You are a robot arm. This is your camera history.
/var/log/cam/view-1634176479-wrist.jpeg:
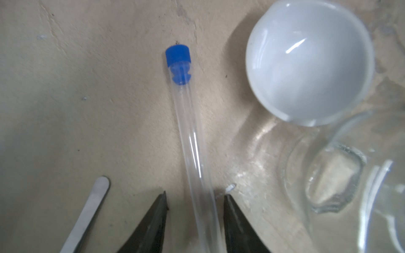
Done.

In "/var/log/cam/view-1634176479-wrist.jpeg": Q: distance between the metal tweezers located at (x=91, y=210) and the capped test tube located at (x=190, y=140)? 0.083 meters
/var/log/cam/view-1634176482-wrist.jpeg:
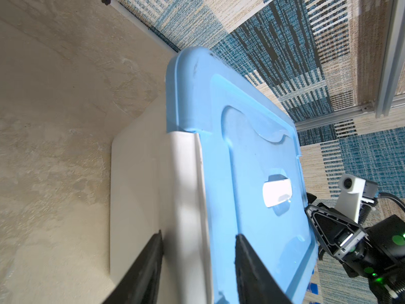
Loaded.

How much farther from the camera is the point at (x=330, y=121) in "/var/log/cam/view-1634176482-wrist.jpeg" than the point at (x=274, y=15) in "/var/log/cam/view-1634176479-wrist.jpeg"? 0.621 meters
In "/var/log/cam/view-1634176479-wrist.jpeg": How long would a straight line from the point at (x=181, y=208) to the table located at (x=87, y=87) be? 0.104 meters
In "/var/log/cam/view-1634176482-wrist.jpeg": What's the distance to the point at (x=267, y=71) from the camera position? 0.496 meters
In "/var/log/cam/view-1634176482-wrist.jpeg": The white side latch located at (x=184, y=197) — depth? 0.097 meters
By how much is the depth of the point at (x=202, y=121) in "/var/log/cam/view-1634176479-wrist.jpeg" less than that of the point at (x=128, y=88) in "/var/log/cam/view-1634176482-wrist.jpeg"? 0.182 meters
